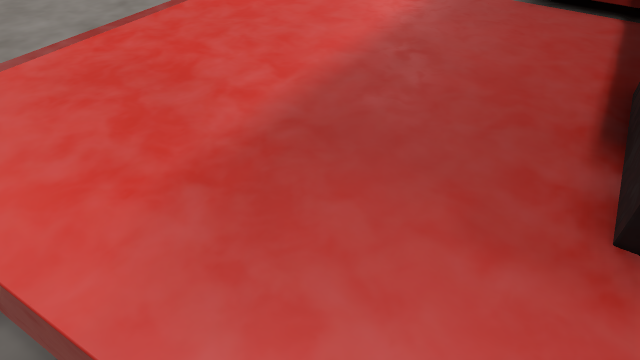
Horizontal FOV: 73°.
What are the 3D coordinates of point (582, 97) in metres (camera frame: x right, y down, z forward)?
(0.286, -0.090, 0.471)

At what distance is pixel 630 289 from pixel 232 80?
16.18 inches

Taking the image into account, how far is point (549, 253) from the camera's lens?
30.3cm

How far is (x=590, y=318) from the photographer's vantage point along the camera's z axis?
0.264 meters

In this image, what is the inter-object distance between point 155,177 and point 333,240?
0.162 m

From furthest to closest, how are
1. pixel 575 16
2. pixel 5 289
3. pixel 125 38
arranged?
1. pixel 575 16
2. pixel 125 38
3. pixel 5 289

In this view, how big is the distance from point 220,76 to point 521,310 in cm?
38.8

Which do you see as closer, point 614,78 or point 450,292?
point 450,292

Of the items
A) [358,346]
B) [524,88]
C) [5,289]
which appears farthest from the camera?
[524,88]

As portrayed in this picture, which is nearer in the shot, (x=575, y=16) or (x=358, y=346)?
(x=358, y=346)

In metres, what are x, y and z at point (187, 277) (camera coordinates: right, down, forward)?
(-0.087, 0.064, 0.284)

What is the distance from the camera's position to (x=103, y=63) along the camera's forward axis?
0.521 meters

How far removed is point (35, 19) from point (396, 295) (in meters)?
1.369

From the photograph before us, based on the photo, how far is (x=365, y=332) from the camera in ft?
0.838

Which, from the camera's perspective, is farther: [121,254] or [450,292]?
[121,254]

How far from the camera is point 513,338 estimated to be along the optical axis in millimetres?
254

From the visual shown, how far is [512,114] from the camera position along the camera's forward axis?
443 mm

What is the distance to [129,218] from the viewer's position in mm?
324

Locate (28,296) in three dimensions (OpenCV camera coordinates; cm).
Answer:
(-18.3, 7.3, 27.2)

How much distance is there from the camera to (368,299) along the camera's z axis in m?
0.273

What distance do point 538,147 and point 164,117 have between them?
359mm

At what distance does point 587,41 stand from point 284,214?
0.514m

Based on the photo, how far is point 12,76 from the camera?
0.493m
